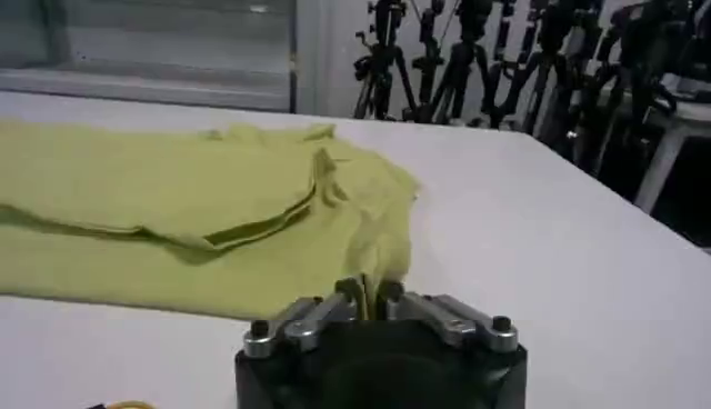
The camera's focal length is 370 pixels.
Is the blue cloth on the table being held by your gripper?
The cloth is yellow-green, not blue.
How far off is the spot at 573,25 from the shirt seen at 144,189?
About 1.314 m
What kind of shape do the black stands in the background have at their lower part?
Spread legs, like tripods
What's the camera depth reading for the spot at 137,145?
About 0.404 m
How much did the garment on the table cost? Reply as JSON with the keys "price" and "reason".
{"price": null, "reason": "A photo can't show what the garment cost."}
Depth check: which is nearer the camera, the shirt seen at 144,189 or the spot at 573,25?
The shirt seen at 144,189
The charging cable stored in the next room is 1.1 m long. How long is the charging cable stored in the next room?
The charging cable is 1.1 m long.
